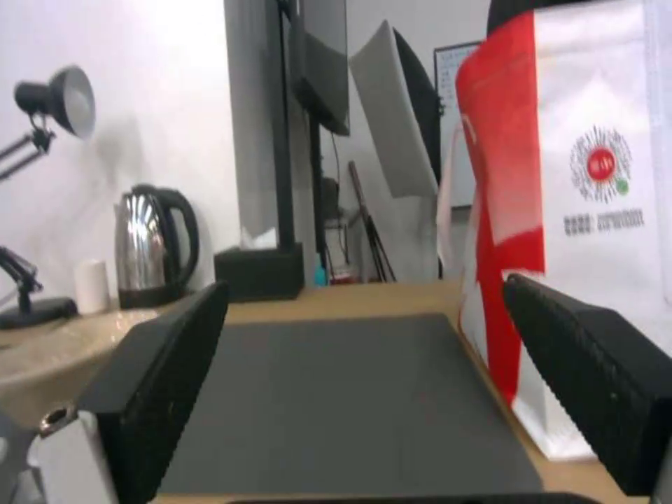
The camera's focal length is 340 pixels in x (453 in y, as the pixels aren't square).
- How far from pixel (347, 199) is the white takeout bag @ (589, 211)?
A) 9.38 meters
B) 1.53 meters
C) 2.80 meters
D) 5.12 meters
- C) 2.80 meters
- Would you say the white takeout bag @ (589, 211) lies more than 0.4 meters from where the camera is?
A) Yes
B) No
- B) No
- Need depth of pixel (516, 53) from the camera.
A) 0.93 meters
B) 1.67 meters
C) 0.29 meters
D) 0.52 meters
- C) 0.29 meters
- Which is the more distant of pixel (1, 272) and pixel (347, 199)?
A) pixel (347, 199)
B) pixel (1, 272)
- A) pixel (347, 199)
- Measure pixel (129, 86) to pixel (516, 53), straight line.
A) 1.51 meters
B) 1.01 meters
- B) 1.01 meters
